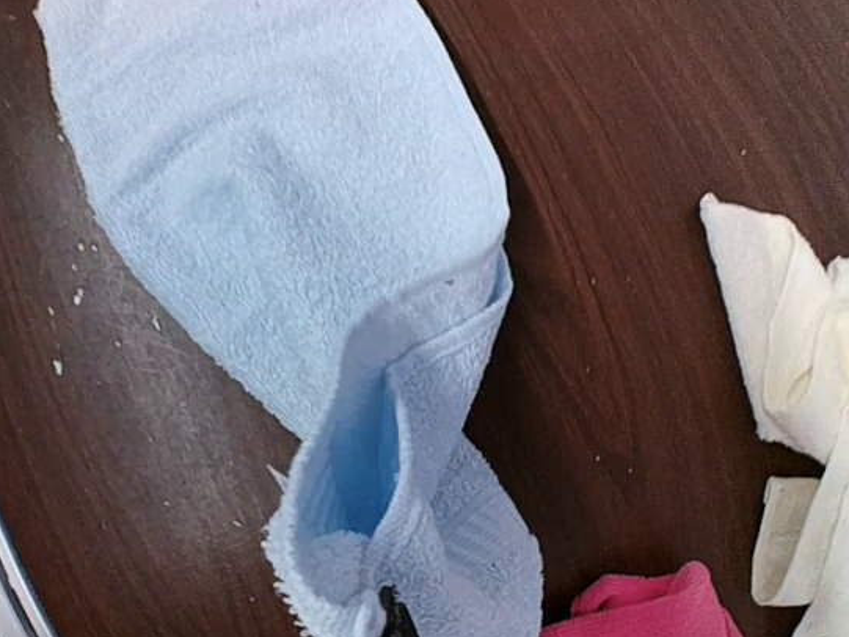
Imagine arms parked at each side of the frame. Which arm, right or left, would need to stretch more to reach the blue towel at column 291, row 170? right
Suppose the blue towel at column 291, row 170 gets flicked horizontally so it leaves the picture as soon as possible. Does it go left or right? left
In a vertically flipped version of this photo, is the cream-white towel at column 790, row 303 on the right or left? right
